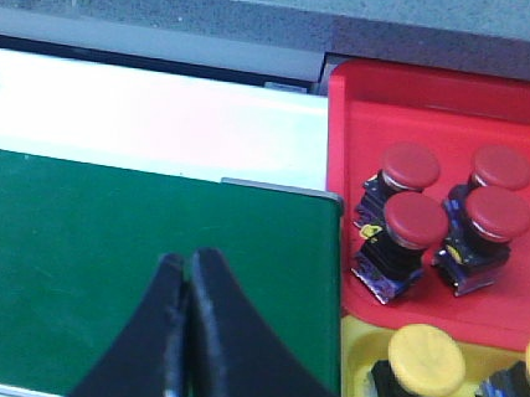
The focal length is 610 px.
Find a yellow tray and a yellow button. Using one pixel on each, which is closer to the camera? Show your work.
Yellow tray: pixel (365, 343), depth ~ 36.9 cm
Yellow button: pixel (426, 359), depth ~ 30.9 cm
Depths: 30.9 < 36.9
Closer to the camera: yellow button
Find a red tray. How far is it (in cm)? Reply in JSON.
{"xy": [384, 103], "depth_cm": 54.7}
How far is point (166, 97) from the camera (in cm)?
55.5
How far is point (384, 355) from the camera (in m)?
0.370
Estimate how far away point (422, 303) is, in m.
0.413
